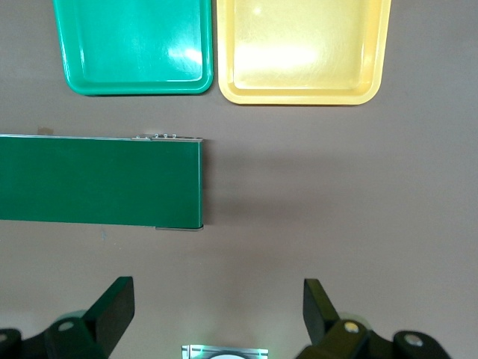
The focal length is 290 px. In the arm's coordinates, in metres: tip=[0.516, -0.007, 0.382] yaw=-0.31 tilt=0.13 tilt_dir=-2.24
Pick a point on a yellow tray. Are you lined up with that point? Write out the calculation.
Yellow tray: at (299, 51)
Spot straight below the gripper: (242, 163)
Offset right in the image ≈ 0.100 m
Offset up in the image ≈ 0.192 m
Image right, in the arm's axes = (cos(yaw), sin(yaw)) = (cos(-0.31), sin(-0.31)) = (0.952, -0.305)
Image up, in the arm's axes = (-sin(yaw), cos(yaw)) = (0.305, 0.952)
Move = offset right × image right + offset up × image up = 0.100 × (0.952, -0.305) + 0.192 × (0.305, 0.952) = (0.154, 0.152) m
Goal = tip + move = (0.516, -0.007) + (0.154, 0.152) = (0.670, 0.145) m
Distance to move = √(0.154² + 0.152²) = 0.216 m
Lined up (within 0.02 m)? 0.216 ≥ 0.02, so no
